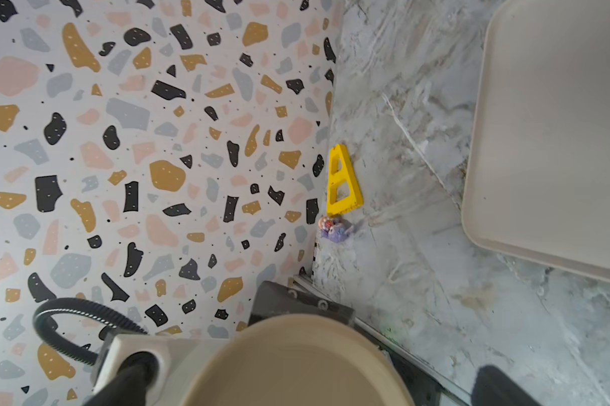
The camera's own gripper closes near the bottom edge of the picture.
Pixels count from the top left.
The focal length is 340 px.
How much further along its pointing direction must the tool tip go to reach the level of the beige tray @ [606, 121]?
239 millimeters
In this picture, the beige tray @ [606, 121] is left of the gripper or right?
right
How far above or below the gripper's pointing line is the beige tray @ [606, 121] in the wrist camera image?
up: 6 millimeters
